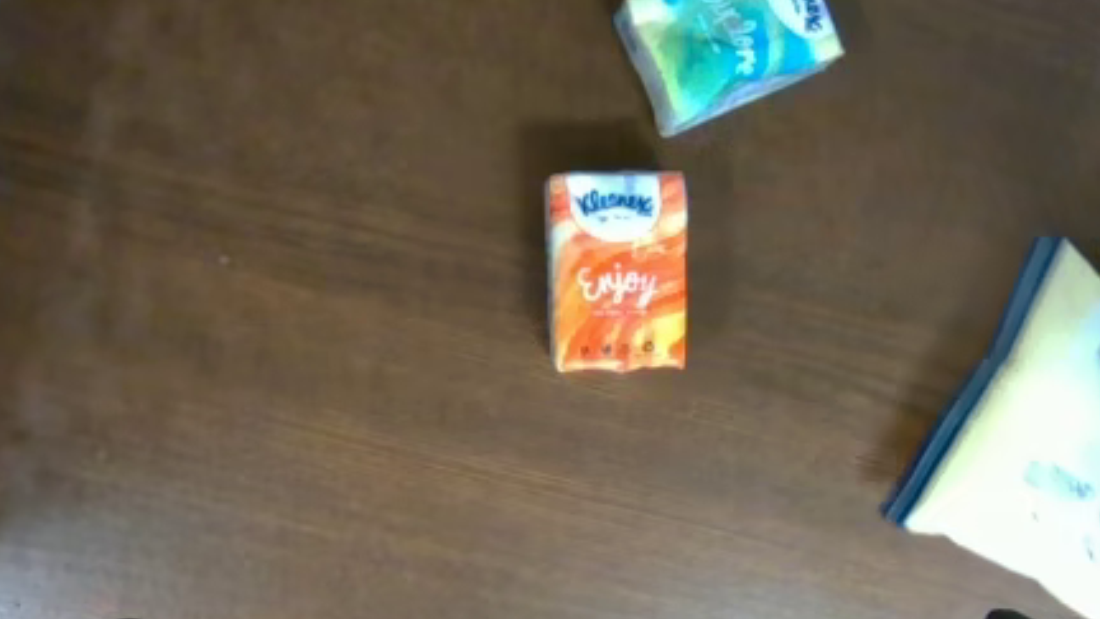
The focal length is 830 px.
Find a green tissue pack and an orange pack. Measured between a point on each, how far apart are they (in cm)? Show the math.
Green tissue pack: at (726, 29), depth ≈ 30.7 cm
Orange pack: at (617, 212), depth ≈ 30.8 cm
Gap across the image ≈ 8.0 cm
Depth gap = 30.8 - 30.7 = 0.1 cm
Distance = √(gap across the image² + depth gap²) = √(8.0² + 0.1²) = 8.0 cm
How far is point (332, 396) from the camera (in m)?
0.331
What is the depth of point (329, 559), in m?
0.336
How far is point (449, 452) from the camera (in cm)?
33.8
